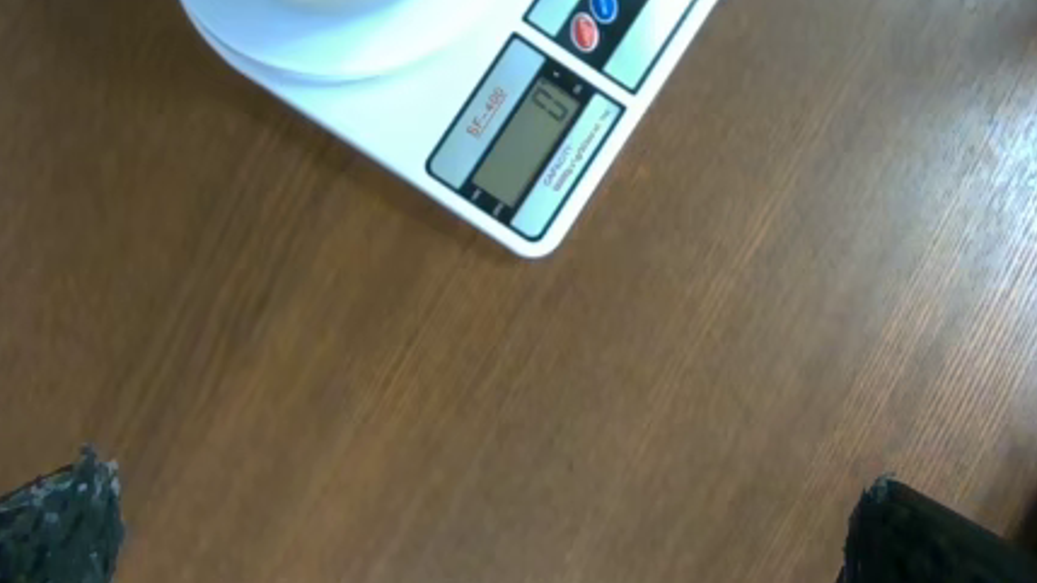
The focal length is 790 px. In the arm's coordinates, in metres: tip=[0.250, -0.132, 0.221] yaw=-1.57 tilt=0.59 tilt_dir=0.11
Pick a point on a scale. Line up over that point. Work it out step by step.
Scale: at (487, 83)
Going straight down, the gripper lands at: (530, 393)
Gap right in the picture: about -0.019 m
Gap up in the picture: about 0.125 m
Picture right, in the arm's axes = (cos(yaw), sin(yaw)) = (cos(-1.57), sin(-1.57)) = (0.001, -1.000)
Picture up, in the arm's axes = (-sin(yaw), cos(yaw)) = (1.000, 0.001)
Move = gap right * picture right + gap up * picture up = -0.019 * (0.001, -1.000) + 0.125 * (1.000, 0.001) = (0.125, 0.019) m
Goal = tip + move = (0.250, -0.132) + (0.125, 0.019) = (0.375, -0.113) m
Length of the move = sqrt(0.125^2 + 0.019^2) = 0.126 m
Lined up to begin with (within 0.02 m)? 0.126 >= 0.02, so no
